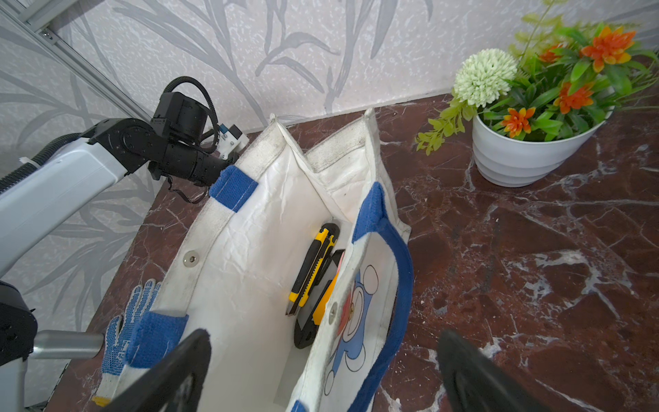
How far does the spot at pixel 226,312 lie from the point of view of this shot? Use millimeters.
250 millimeters
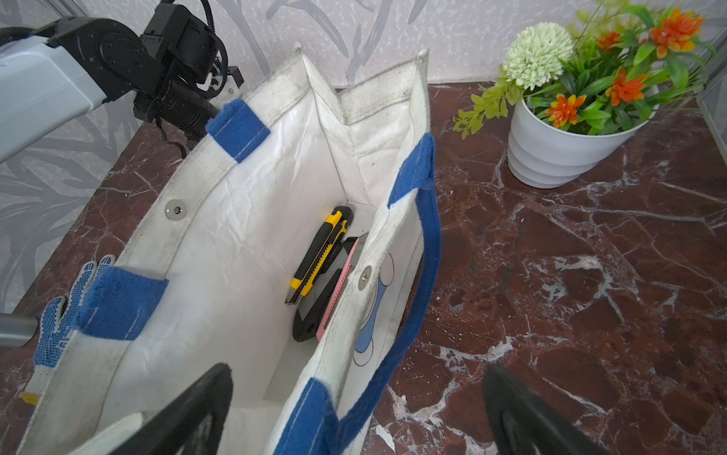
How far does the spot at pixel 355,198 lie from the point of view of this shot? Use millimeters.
397 millimeters
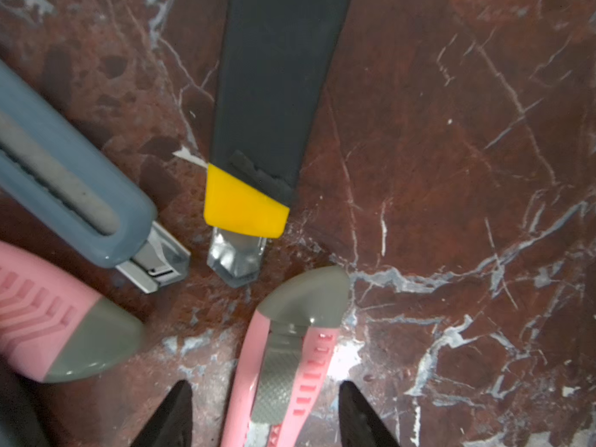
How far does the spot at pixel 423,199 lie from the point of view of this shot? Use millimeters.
122 millimeters
